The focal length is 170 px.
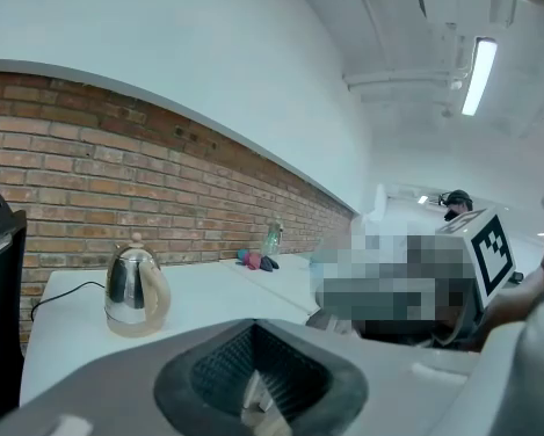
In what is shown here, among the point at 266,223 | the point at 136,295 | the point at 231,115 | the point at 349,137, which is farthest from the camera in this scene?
the point at 349,137

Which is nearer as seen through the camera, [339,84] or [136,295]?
[136,295]

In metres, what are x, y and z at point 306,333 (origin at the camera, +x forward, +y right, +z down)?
(0.082, 0.020, 0.061)

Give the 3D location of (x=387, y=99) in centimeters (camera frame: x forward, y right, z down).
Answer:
(231.8, 191.9, -194.5)

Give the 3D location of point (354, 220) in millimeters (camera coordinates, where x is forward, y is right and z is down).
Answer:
(3414, 1672, 47)

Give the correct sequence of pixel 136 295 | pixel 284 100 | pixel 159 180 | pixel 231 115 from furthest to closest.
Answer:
pixel 284 100 → pixel 231 115 → pixel 159 180 → pixel 136 295

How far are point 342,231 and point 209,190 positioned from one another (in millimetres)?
2741

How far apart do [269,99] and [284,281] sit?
103.7 cm

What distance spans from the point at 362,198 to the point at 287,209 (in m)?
2.546

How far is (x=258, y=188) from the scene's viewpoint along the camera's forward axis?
116.4 cm

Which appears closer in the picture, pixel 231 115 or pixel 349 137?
pixel 231 115

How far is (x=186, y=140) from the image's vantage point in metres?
0.726

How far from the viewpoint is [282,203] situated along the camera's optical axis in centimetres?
141.3

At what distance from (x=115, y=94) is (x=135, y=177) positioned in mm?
353

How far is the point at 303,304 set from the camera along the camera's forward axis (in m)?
0.675

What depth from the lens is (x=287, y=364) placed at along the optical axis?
7.0 cm

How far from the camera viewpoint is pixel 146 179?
61.6cm

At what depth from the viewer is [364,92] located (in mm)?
2407

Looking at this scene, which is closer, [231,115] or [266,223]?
[231,115]

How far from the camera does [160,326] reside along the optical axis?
33.8 cm

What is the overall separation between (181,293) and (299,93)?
57.01 inches

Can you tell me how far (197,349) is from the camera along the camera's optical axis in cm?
6.1

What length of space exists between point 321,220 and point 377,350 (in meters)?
2.185
